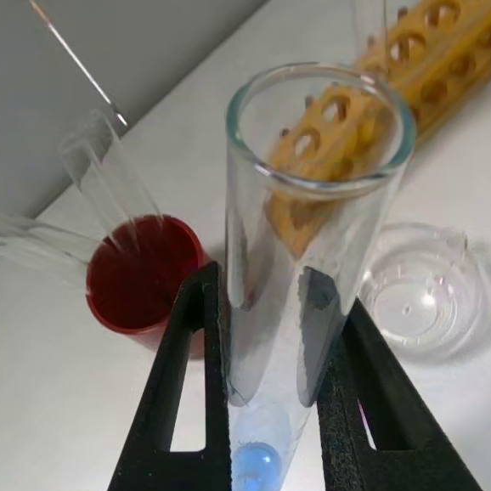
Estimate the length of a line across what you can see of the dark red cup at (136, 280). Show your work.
Actual size: about 8.2 cm
Edges: (109, 328), (174, 217)
Size in pixels = sqrt((174 - 109)^2 + (328 - 217)^2) = 129 px
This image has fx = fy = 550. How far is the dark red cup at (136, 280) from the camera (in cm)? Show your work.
Distance = focal length * actual size / size in pixels = 550 * 8.2 / 129 = 35.0 cm
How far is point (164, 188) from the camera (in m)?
0.479
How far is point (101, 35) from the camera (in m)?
0.446
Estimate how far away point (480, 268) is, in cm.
36.7
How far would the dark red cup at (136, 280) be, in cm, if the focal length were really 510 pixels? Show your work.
Distance = focal length * actual size / size in pixels = 510 * 8.2 / 129 = 32.4 cm
